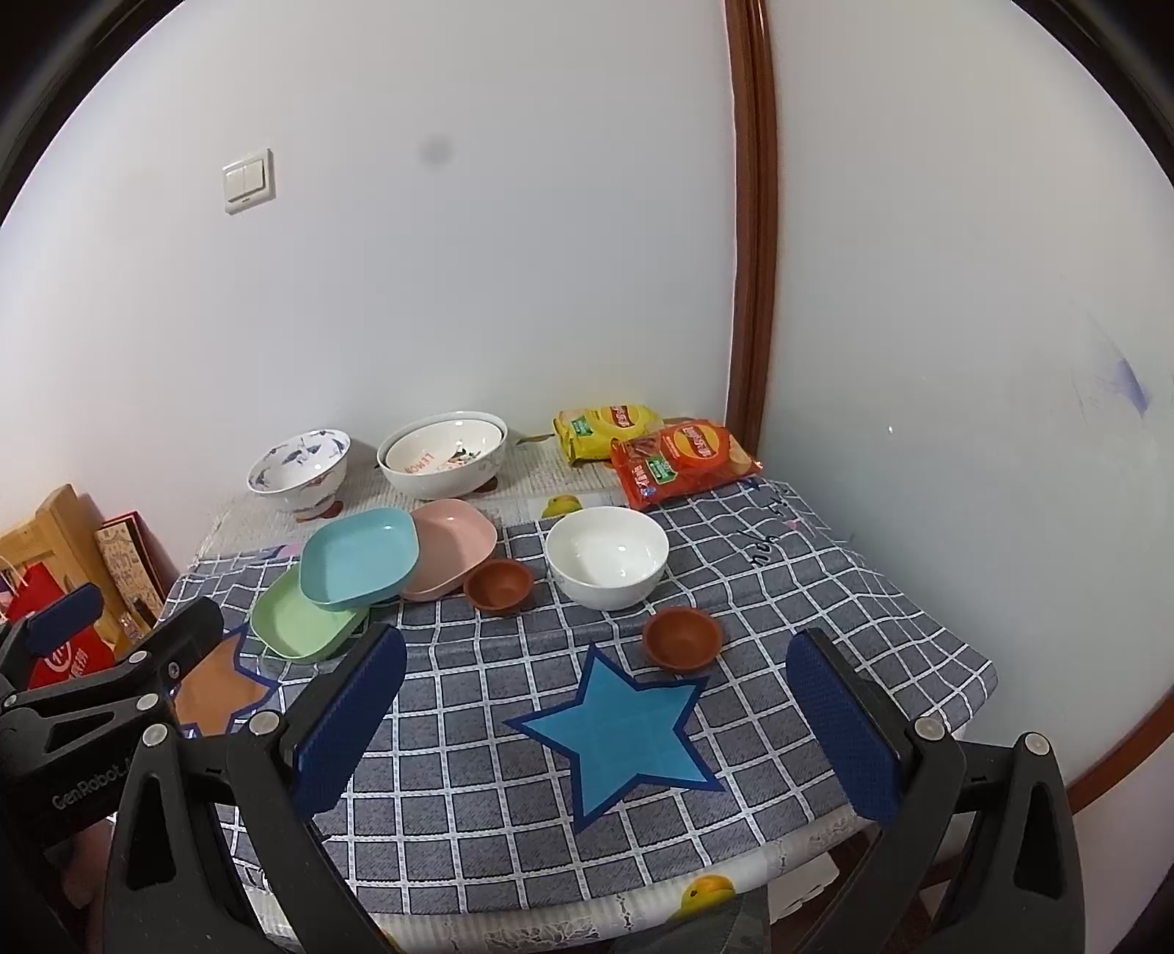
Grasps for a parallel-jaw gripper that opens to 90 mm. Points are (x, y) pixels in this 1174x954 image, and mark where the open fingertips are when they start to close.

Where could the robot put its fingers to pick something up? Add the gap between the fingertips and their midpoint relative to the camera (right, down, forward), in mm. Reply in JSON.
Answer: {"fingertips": [[632, 641], [728, 655]], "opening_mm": 90, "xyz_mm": [77, 137, 397]}

